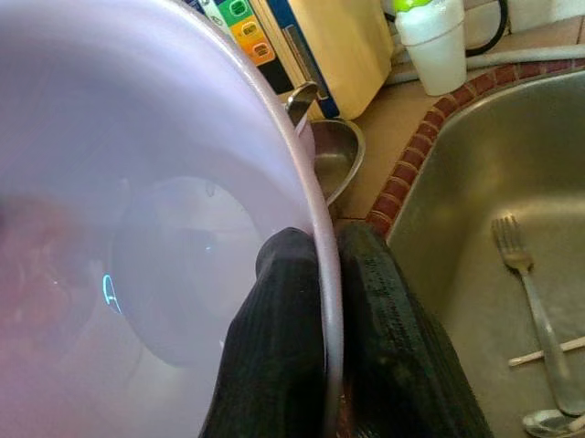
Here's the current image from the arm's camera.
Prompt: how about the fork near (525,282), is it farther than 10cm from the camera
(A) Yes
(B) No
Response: A

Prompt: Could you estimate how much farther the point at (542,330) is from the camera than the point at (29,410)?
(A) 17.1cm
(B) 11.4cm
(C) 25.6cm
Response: A

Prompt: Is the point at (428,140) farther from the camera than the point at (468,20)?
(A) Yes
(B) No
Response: B

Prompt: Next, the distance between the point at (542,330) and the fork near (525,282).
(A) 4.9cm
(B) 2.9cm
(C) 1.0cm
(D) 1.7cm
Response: A

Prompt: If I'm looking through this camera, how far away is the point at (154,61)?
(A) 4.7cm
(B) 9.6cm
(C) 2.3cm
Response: B

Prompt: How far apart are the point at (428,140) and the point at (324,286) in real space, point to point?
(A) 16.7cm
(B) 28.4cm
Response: B

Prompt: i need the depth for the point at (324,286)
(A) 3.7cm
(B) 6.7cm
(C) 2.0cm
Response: B

